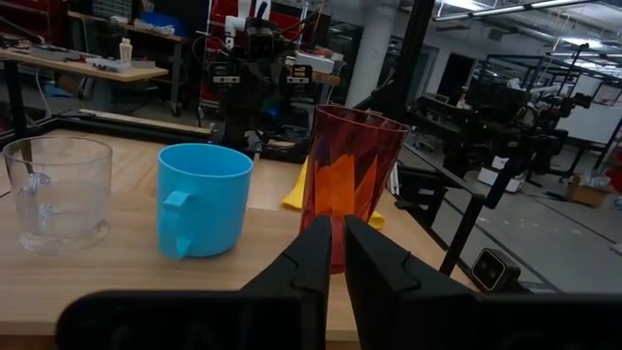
If objects are stored in an array ordered by image column, with index 0 at the left, which gets index 0: the blue mug @ (x=201, y=188) or the red cup @ (x=360, y=137)?

The blue mug.

Which object has less sideways clearance from the picture's right border, the red cup @ (x=360, y=137) or the blue mug @ (x=201, y=188)?

The red cup.

